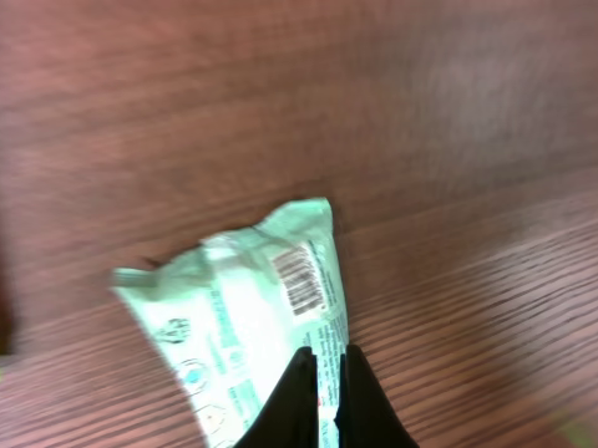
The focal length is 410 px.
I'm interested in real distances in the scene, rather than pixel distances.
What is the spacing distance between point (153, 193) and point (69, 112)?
38 millimetres

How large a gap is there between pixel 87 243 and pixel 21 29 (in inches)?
2.91

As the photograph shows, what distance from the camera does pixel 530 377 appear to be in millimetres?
235

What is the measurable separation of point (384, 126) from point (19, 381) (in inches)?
7.09

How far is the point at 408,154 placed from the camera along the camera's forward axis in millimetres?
177

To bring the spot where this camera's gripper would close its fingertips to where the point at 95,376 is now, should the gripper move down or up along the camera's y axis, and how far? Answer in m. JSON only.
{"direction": "down", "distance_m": 0.030}

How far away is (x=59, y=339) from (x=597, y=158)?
0.268m

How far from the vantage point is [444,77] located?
0.170 metres

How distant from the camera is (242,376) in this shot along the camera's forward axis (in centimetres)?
15.7

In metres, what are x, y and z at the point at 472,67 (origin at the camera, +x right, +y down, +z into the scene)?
(0.077, -0.069, 0.172)

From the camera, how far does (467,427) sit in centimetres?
23.4

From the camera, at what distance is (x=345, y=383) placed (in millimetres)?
73

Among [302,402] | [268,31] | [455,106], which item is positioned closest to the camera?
[302,402]

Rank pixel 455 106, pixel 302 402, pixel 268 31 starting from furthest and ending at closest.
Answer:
pixel 455 106 > pixel 268 31 > pixel 302 402

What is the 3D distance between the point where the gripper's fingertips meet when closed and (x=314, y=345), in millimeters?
64

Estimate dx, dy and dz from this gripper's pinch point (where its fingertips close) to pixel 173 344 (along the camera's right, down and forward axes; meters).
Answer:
(-0.055, 0.013, 0.067)

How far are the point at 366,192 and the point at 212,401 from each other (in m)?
0.108

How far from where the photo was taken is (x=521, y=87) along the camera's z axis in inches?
7.08

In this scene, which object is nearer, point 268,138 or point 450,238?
point 268,138

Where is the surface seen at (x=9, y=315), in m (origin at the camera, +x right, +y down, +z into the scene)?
(-0.108, 0.034, 0.160)

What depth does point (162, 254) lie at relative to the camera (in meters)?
0.166

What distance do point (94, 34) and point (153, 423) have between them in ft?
0.527

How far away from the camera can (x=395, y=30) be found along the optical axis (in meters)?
0.160

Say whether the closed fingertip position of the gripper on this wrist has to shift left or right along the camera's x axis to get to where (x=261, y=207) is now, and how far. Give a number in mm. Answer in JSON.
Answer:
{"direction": "left", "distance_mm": 22}

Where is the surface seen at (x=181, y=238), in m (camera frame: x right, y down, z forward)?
(-0.047, 0.006, 0.166)

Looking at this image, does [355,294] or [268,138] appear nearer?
[268,138]

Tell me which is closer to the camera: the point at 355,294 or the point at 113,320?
the point at 113,320
